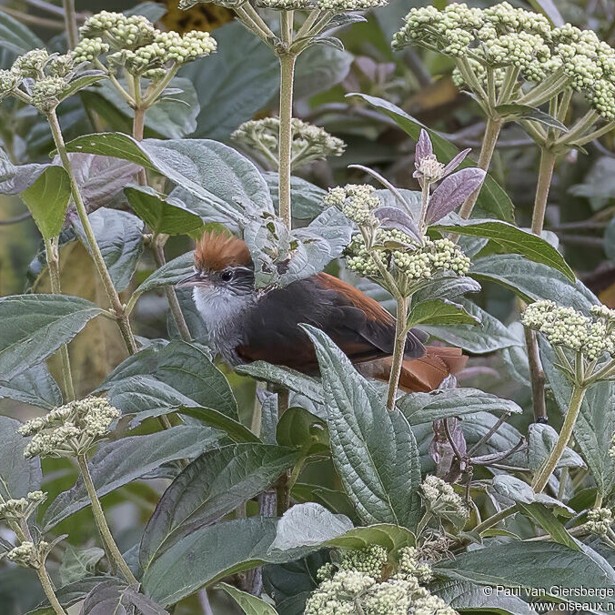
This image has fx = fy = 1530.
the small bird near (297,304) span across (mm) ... 46
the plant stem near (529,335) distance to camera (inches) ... 26.2
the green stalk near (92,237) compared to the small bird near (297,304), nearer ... green stalk
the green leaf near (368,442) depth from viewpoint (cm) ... 55.6
